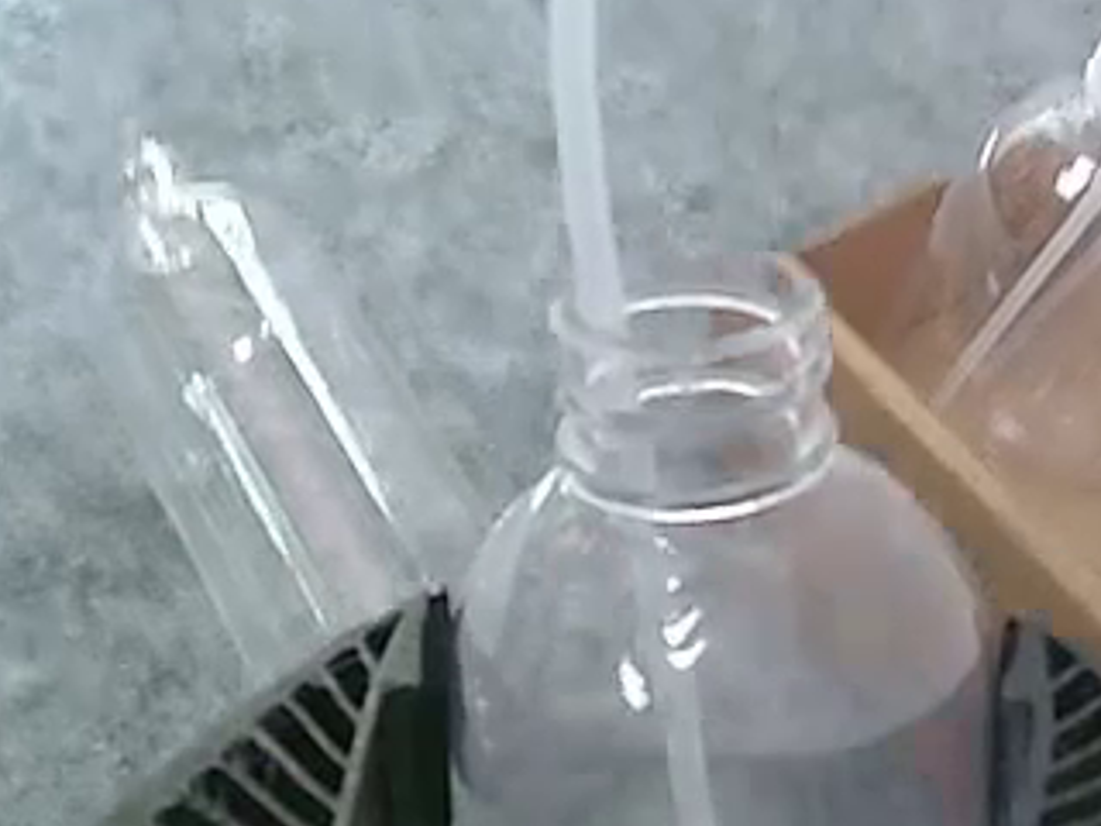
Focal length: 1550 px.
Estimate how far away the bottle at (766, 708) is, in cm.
12.5
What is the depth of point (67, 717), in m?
0.235
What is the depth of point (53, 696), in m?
0.237
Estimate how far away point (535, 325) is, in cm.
31.0
